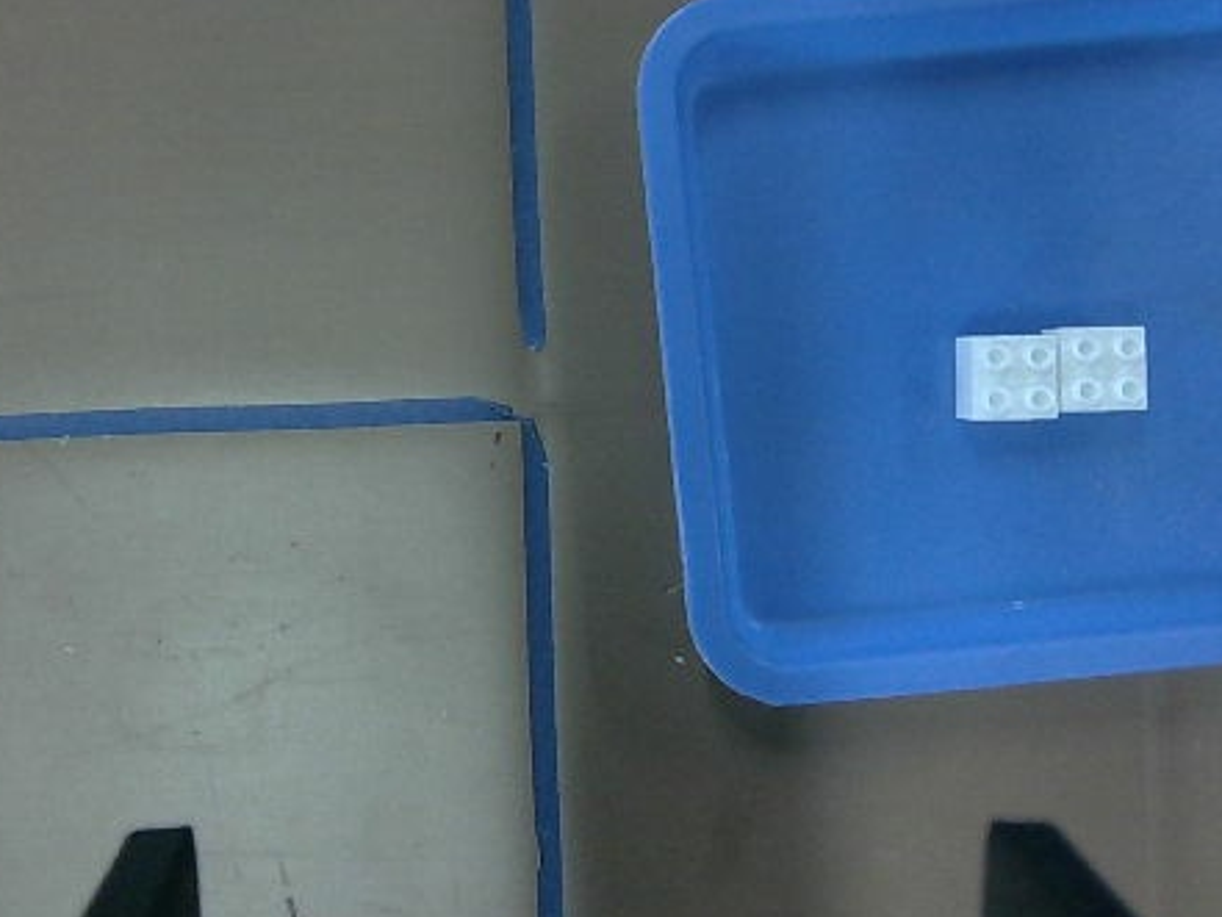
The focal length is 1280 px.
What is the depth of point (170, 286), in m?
0.512
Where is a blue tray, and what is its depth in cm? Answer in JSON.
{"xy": [899, 164], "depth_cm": 50.7}
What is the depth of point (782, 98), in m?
0.507
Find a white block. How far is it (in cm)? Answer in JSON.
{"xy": [1004, 372], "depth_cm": 48.7}
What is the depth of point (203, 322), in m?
0.512
